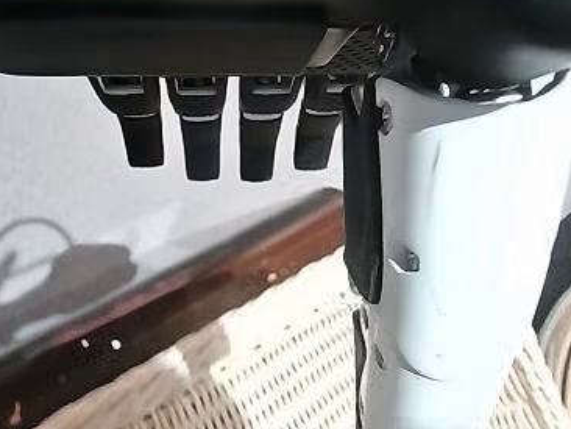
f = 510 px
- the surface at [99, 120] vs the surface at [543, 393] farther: The surface at [99, 120].
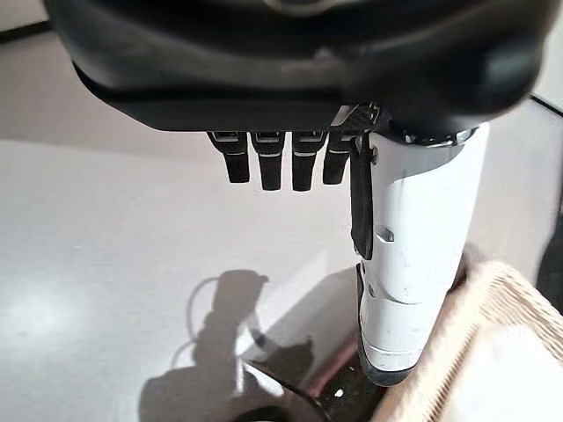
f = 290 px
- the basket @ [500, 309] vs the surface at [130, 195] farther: The surface at [130, 195].
